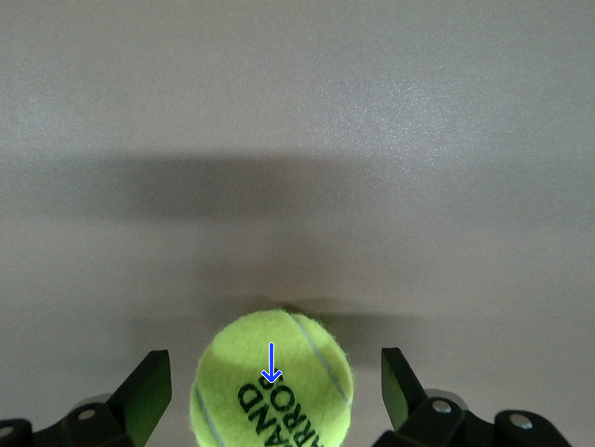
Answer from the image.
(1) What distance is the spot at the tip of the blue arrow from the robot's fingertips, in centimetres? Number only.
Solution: 3.6
